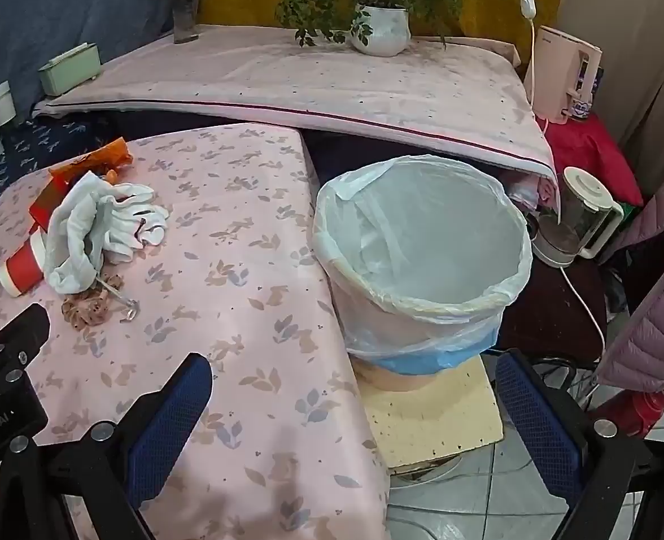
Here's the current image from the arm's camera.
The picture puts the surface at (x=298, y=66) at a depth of 70.1 cm.
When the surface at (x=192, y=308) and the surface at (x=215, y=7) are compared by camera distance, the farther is the surface at (x=215, y=7).
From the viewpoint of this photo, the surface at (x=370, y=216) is 48.1 cm away.
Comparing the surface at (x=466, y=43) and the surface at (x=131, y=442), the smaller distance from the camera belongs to the surface at (x=131, y=442).
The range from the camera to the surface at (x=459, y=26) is 82.7 cm.
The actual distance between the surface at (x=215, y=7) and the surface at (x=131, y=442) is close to 150.4 cm.
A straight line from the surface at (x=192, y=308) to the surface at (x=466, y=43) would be 106.6 cm long.
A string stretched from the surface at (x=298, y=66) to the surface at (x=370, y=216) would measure 46.4 cm.
